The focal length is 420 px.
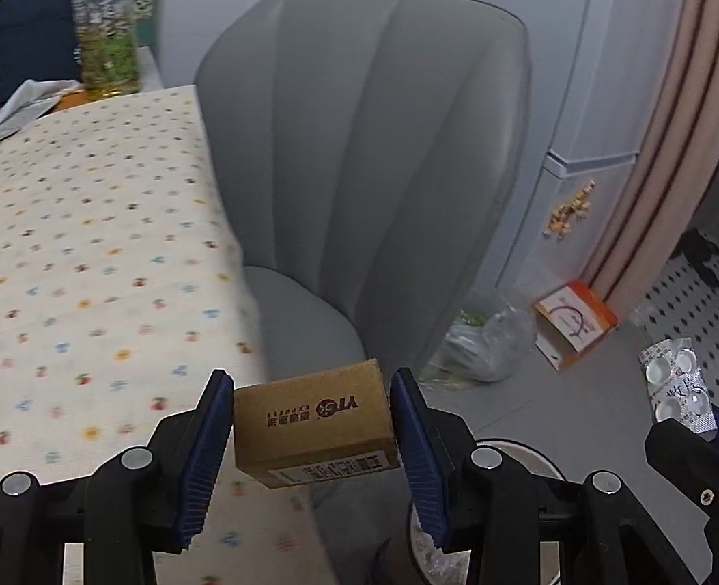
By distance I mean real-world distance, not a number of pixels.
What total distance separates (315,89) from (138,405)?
0.477 m

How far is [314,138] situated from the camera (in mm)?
544

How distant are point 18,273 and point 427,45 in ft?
1.527

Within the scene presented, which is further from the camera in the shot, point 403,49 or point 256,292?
point 256,292

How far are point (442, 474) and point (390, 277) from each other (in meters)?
0.443

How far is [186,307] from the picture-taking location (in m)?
0.222

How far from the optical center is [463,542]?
0.069m

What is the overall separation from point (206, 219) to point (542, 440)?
102.9 centimetres

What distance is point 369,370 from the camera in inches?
4.66

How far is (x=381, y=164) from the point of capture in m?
0.499

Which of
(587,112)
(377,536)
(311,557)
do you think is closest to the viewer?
(311,557)

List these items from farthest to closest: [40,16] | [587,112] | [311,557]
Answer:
1. [587,112]
2. [40,16]
3. [311,557]

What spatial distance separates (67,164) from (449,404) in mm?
979

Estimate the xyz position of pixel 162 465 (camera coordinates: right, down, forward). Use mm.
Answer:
(-40, 37, 76)

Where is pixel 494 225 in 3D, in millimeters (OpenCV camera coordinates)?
(129, -61, 381)

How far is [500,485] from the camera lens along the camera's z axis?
0.073m

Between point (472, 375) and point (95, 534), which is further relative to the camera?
point (472, 375)

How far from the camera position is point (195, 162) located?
0.346 meters

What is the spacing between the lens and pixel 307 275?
2.162 feet

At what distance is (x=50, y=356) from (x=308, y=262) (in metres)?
0.481

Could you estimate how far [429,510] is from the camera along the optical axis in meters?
0.079

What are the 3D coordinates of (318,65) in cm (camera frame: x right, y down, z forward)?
(-4.9, -30.4, 50.4)

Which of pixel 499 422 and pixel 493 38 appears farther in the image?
pixel 499 422
